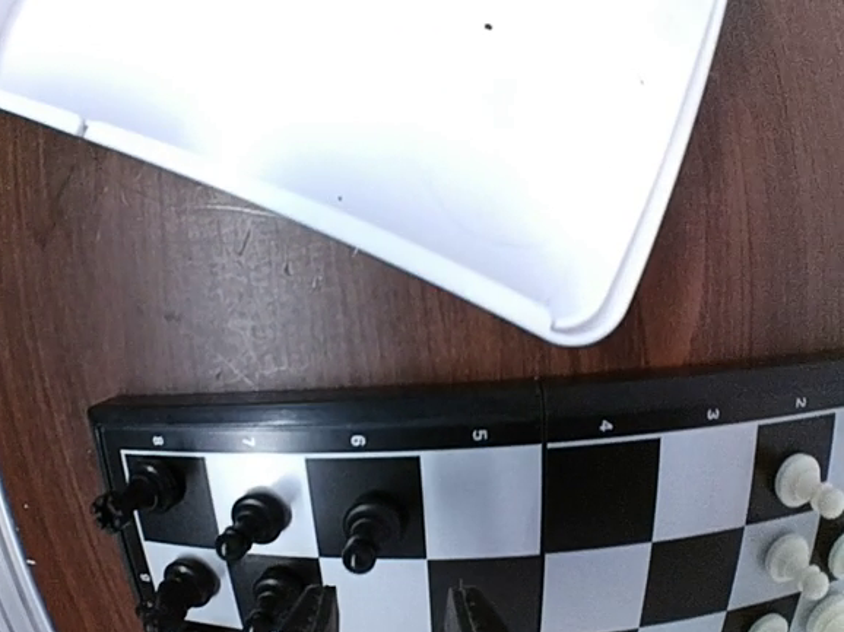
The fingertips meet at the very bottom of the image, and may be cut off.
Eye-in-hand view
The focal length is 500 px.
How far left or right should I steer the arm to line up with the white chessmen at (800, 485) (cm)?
right by 12

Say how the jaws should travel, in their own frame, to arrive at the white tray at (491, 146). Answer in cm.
right by 3, then up by 9, then forward by 7

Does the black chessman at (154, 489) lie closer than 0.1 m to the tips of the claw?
Yes

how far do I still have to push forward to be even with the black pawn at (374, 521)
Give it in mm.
32

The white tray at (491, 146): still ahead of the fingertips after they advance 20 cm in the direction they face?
No

